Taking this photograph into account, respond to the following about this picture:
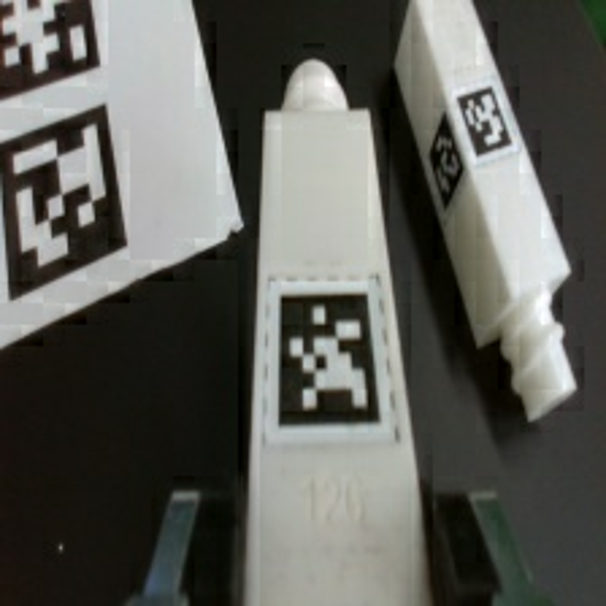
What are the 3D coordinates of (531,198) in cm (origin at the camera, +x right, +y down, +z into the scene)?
(9.9, -2.5, 18.9)

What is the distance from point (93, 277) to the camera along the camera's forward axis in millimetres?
185

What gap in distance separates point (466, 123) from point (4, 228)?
0.680ft

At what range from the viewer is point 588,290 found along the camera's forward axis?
21.8cm

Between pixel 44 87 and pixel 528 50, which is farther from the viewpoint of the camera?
pixel 528 50

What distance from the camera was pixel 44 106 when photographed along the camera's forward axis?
0.204 metres

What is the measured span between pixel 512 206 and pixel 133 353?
6.55 inches

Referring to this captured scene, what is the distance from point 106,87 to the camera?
21.2cm

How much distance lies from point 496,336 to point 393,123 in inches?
3.24

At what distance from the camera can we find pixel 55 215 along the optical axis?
19.0 cm

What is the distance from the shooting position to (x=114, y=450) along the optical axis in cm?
16.8

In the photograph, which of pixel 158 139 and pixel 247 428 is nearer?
pixel 247 428

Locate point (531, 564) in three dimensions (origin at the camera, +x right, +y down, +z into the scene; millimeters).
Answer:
(93, 62, 178)

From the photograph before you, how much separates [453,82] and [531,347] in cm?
7.7

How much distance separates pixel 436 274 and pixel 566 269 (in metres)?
0.054

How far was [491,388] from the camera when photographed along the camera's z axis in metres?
0.197

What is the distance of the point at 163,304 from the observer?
7.34 inches

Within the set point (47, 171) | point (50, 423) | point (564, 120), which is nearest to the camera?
point (50, 423)

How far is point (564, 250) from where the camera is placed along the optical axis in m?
0.223

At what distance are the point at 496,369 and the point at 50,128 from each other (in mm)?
219

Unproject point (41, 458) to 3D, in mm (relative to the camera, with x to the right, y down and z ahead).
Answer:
(-101, 35, 164)

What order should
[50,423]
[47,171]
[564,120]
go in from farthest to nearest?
[564,120] → [47,171] → [50,423]

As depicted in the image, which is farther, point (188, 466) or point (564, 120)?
point (564, 120)
